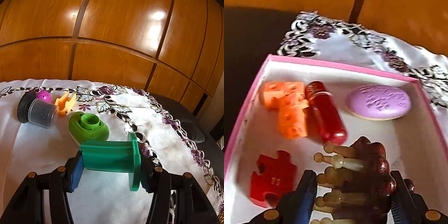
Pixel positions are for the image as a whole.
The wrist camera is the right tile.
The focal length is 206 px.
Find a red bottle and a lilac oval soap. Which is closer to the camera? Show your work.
Red bottle: at (326, 117), depth ≈ 18.2 cm
Lilac oval soap: at (378, 102), depth ≈ 20.5 cm
Depths: 18.2 < 20.5
Closer: red bottle
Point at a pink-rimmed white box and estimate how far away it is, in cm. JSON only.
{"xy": [440, 135], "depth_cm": 19.7}
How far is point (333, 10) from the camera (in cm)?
41.6
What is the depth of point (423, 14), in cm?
41.1
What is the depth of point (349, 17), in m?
0.427
